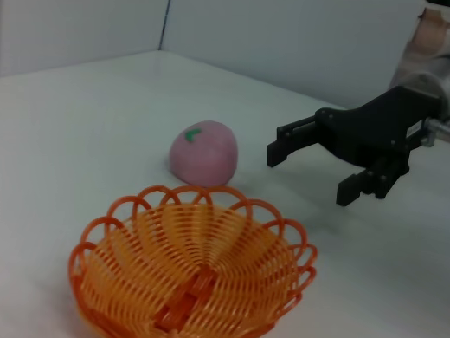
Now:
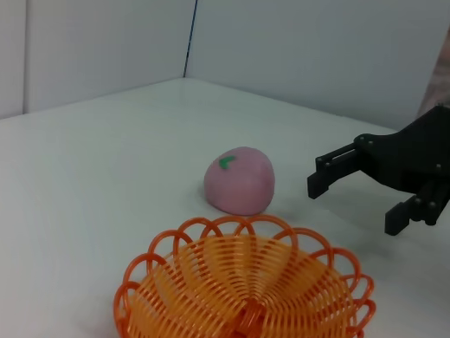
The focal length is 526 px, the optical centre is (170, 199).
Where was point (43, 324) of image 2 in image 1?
[2, 281]
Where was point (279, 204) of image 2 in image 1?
[240, 177]
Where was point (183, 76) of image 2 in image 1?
[159, 49]
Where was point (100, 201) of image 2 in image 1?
[66, 167]
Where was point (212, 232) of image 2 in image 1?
[171, 200]
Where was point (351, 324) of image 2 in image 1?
[293, 288]
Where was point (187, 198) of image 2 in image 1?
[152, 169]
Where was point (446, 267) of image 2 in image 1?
[392, 243]
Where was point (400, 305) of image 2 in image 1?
[344, 275]
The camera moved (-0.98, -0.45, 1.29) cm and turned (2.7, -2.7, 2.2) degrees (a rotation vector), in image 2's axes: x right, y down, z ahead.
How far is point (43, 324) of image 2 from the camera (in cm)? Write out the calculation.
Same point in image 1: (2, 281)
Lens distortion: small
With the camera's turn undone = (2, 281) rotated by (-2.7, 2.7, -2.2) degrees = (31, 311)
Parallax in y = 311 − 324 = -13 px
Pixels from centre = 311 − 199 = 112 px
Depth = (focal length × move down − pixels from centre × move ahead) ÷ parallax = (526 × (-0.45) − 112 × 1.29) ÷ (-13) = (-236.7 − 144.48) ÷ (-13) = -381.18 ÷ (-13) = 29.3 cm
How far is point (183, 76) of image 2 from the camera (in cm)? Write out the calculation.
Same point in image 1: (159, 49)
Lens distortion: small
With the camera's turn undone = (159, 49) rotated by (-2.7, 2.7, -2.2) degrees = (179, 76)
Parallax in x = 179 − 183 = -4 px, too small to triangulate
Estimated depth ≈ 89.3 cm
